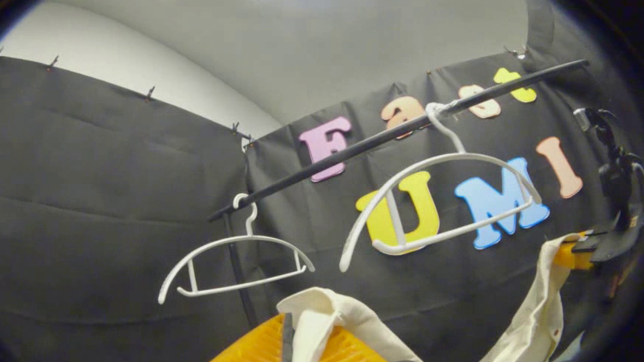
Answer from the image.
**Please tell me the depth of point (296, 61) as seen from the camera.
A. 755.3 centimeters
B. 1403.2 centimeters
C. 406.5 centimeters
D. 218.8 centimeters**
D.

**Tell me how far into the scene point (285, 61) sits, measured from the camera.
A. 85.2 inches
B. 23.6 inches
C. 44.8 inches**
A.

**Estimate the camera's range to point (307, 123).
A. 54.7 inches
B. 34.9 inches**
A.

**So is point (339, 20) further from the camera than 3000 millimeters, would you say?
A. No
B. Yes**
A.

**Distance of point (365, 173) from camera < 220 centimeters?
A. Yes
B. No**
A.

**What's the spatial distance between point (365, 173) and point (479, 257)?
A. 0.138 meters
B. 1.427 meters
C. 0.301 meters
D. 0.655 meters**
D.

